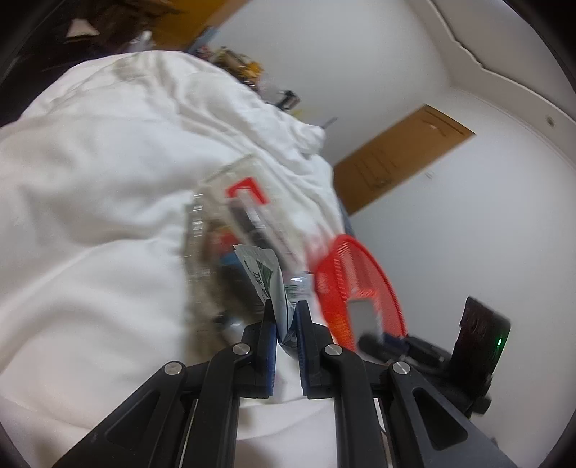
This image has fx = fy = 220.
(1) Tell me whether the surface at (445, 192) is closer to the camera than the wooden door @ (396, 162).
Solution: Yes.
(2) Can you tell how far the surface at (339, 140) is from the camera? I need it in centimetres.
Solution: Roughly 251.9 cm from the viewpoint.
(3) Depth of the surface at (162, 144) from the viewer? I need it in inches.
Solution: The camera is 7.2 in from the surface at (162, 144).
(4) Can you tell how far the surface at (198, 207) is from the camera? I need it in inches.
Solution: Looks like 8.5 in.
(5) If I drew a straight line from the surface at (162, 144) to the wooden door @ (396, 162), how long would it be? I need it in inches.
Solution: roughly 95.8 in
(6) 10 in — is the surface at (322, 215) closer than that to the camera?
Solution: No.
